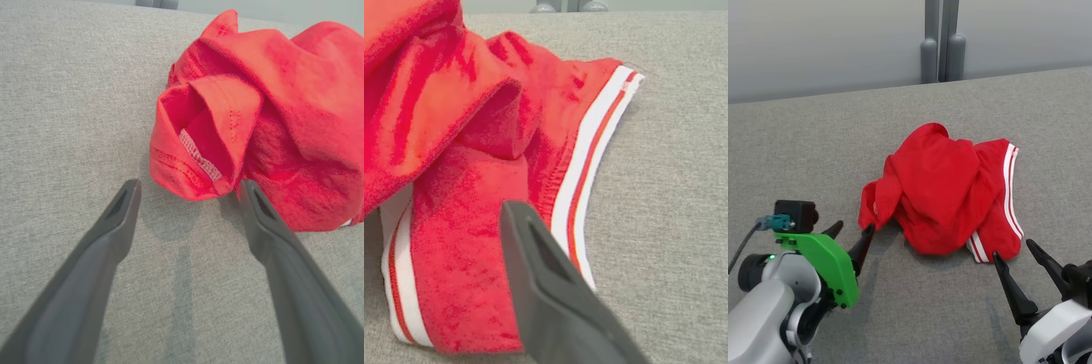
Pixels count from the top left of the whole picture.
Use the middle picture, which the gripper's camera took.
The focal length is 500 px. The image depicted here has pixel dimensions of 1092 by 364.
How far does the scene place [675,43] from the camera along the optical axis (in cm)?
39.2

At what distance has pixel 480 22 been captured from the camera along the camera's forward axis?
16.99 inches

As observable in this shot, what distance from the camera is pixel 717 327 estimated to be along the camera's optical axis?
22.0 centimetres

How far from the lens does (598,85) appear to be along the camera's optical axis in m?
0.307

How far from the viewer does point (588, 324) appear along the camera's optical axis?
8.3 cm

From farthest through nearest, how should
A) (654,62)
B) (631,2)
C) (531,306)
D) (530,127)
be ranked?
(631,2)
(654,62)
(530,127)
(531,306)

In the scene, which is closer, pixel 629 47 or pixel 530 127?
pixel 530 127

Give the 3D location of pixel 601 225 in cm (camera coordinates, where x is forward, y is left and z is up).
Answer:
(25.0, -2.4, -2.0)

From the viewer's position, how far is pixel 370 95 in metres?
0.178

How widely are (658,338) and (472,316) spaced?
75mm

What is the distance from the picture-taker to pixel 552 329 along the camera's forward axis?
0.283 feet

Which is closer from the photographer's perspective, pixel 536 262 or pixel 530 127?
pixel 536 262

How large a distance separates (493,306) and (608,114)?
149mm

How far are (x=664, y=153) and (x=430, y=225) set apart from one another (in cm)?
14.8

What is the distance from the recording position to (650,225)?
0.830 ft

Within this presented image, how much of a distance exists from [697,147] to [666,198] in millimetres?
46

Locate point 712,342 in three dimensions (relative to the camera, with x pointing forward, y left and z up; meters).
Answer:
(0.215, -0.060, -0.060)
